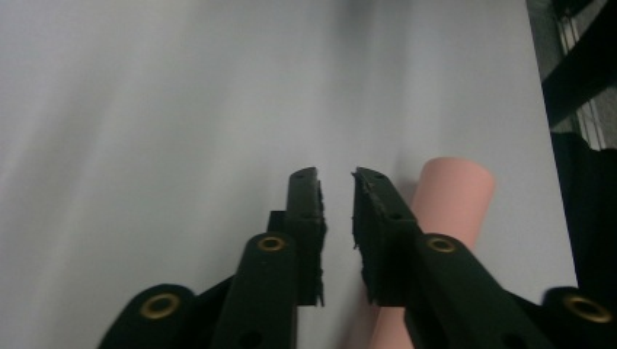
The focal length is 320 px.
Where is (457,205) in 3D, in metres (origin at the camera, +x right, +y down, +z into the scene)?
(0.058, 0.012, 0.122)

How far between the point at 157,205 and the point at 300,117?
76 mm

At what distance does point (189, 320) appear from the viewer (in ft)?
0.185

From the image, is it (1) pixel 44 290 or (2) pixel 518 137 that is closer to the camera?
(1) pixel 44 290

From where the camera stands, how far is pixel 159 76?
15.1cm

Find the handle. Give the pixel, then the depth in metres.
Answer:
[444,211], 0.122 metres

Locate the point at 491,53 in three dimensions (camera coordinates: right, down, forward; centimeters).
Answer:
(11.0, -7.3, 18.8)

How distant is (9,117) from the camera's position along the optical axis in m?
0.134

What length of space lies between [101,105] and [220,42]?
6.4 centimetres

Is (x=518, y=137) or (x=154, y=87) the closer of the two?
(x=154, y=87)

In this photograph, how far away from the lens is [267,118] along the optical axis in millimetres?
152

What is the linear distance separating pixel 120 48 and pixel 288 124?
90mm

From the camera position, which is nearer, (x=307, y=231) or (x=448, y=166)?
(x=307, y=231)

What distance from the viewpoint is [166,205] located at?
13.2 cm

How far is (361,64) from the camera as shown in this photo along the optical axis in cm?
17.1

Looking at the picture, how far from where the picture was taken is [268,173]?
144mm

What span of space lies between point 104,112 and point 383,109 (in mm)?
133

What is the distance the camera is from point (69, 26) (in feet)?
0.498
